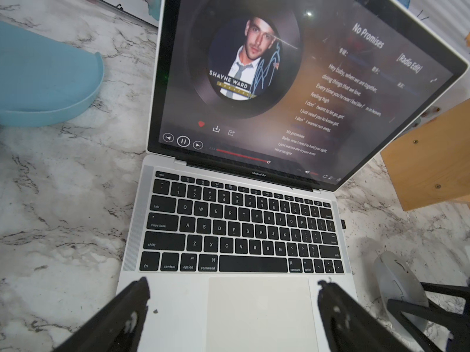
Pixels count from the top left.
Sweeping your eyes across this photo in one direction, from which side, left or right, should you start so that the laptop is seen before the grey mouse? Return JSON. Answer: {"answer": "left"}
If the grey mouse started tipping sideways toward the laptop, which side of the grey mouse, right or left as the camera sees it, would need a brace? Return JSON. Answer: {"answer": "left"}
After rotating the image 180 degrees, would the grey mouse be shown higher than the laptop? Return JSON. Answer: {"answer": "yes"}
